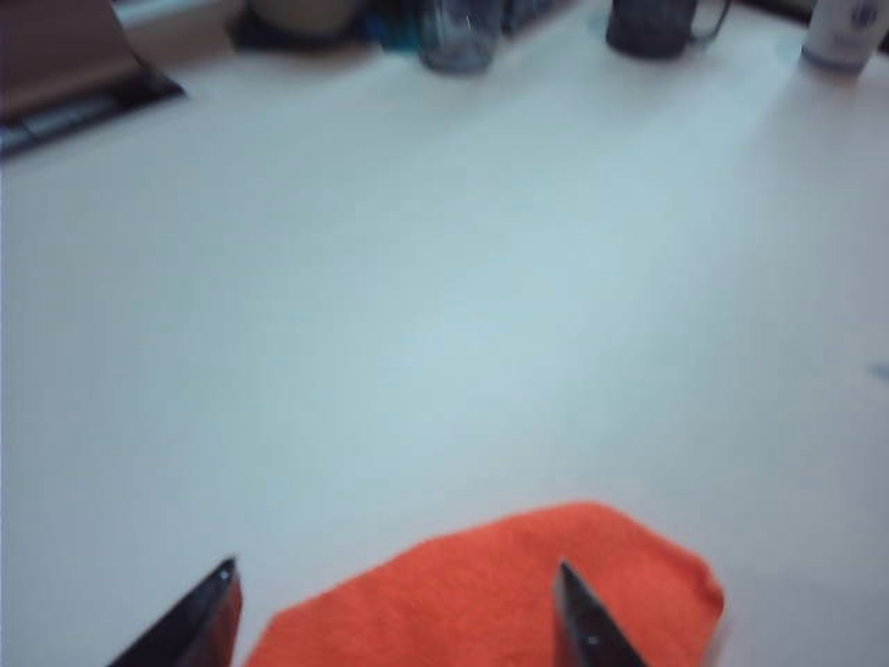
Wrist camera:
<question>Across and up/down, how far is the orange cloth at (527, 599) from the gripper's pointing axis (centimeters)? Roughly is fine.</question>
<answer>4 cm right; 13 cm down</answer>
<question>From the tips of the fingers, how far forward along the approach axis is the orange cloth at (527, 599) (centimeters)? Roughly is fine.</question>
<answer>10 cm</answer>
